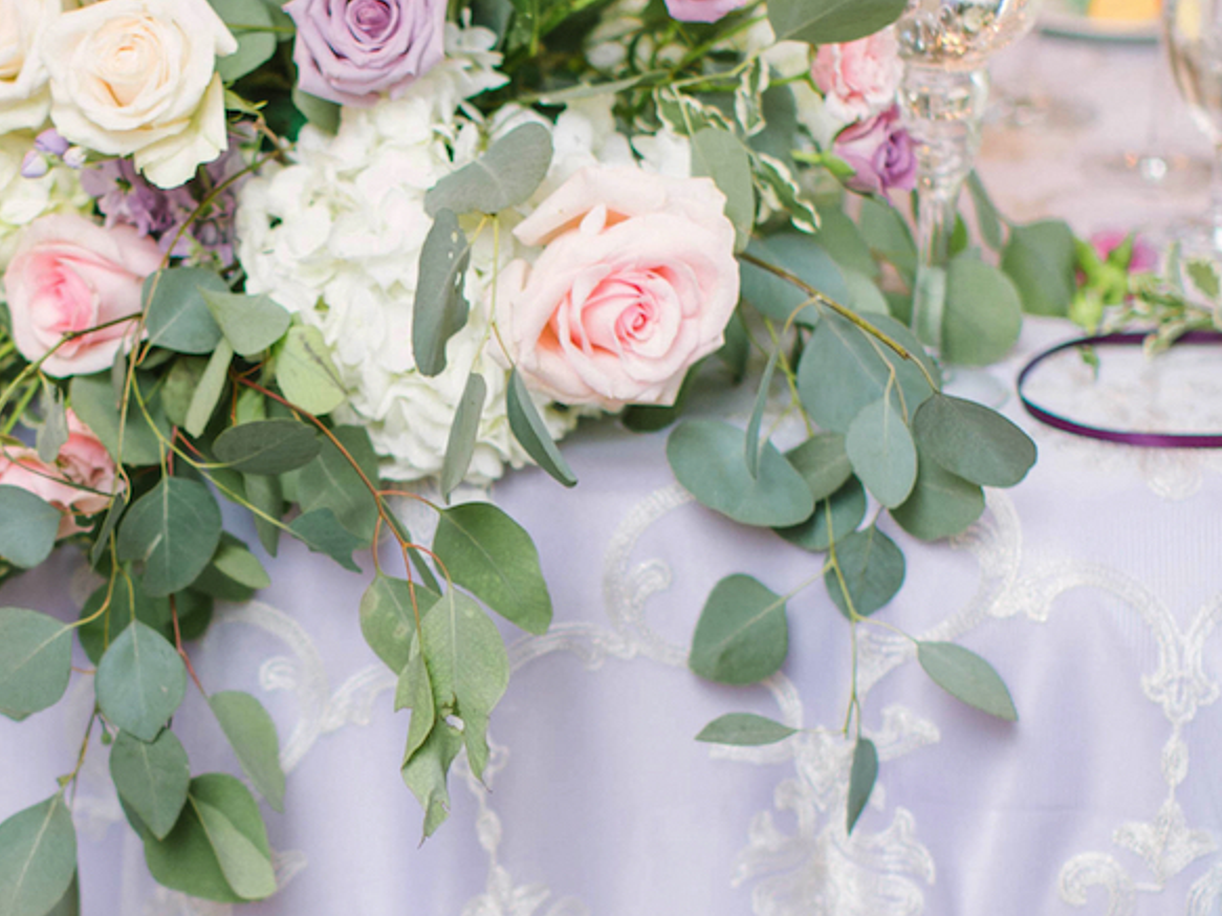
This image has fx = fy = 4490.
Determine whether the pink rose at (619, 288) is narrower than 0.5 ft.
yes
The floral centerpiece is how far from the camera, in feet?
4.7 ft
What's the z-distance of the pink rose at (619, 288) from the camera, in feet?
4.5 ft
